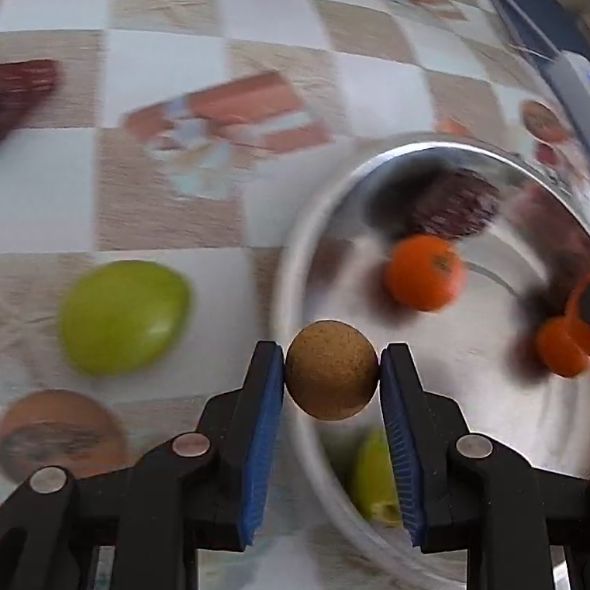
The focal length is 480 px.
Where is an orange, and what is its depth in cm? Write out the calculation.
Pixel: (423, 273)
Opposite edges: (389, 258), (461, 288)
Size in pixels = sqrt((461 - 389)**2 + (288 - 258)**2) = 78 px
True size ~ 3.7 cm
Depth = focal length * true size / size in pixels = 480 * 3.7 / 78 = 22.8 cm
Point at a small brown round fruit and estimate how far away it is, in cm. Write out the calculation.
Pixel: (332, 360)
Opposite edges: (331, 320), (331, 420)
Size in pixels = 420 - 320 = 100 px
True size ~ 2.6 cm
Depth = focal length * true size / size in pixels = 480 * 2.6 / 100 = 12.5 cm
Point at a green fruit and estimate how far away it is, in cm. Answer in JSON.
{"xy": [122, 315], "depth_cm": 14.7}
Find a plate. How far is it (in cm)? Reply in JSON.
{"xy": [470, 350], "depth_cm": 23.6}
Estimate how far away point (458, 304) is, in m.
0.245
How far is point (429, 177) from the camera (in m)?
0.247
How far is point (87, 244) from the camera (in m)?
0.180
